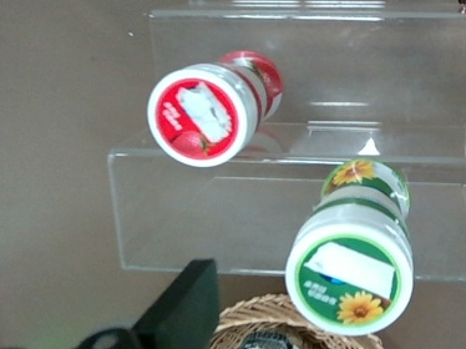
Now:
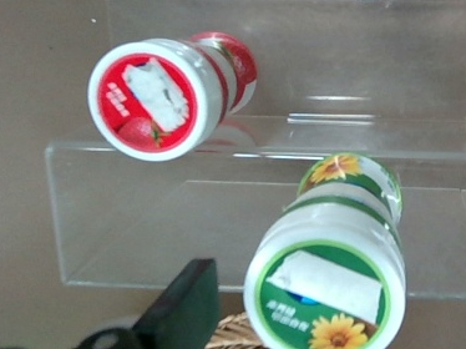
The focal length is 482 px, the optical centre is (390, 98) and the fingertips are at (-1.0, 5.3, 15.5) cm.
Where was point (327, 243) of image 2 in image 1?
[351, 236]
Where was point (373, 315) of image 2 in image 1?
[387, 293]
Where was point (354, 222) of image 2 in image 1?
[371, 219]
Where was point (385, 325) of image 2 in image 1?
[397, 301]
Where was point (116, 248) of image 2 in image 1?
[167, 239]
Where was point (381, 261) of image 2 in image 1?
[394, 250]
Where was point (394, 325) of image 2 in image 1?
[404, 301]
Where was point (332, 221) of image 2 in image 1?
[353, 218]
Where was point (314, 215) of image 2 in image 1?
[339, 213]
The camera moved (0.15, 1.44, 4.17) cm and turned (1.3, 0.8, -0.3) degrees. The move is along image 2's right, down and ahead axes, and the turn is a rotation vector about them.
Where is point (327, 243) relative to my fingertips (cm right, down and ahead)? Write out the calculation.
Match in image 1: (351, 236)
Lens distortion: small, but there's too little parallax to triangulate reliably
Depth by eye ≈ 15.5 cm
Right of the camera = (x - centre x) * depth / focal length = (327 - 390) * 15.5 / 482 = -2.0 cm
Down from the camera = (y - centre y) * depth / focal length = (243 - 98) * 15.5 / 482 = 4.7 cm
Offset = (right, down, depth) - fingertips = (-2.0, 4.7, 15.5) - (-1.0, 5.3, 15.5) = (-1.0, -0.6, 0.0) cm
Between the fingers? yes
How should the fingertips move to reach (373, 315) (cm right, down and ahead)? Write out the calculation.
Match in image 1: (387, 293)
Lens distortion: small
With the camera's turn undone = (387, 293) rotated by (-1.3, -0.8, 0.3) degrees = (379, 306)
Shift in y = 306 - 315 = -9 px, too small to triangulate
Depth by eye ≈ 15.8 cm
Right of the camera = (x - centre x) * depth / focal length = (373 - 390) * 15.8 / 482 = -0.6 cm
Down from the camera = (y - centre y) * depth / focal length = (315 - 98) * 15.8 / 482 = 7.1 cm
Offset = (right, down, depth) - fingertips = (-0.6, 7.1, 15.8) - (-1.0, 5.3, 15.5) = (0.4, 1.8, 0.3) cm
Between the fingers? no
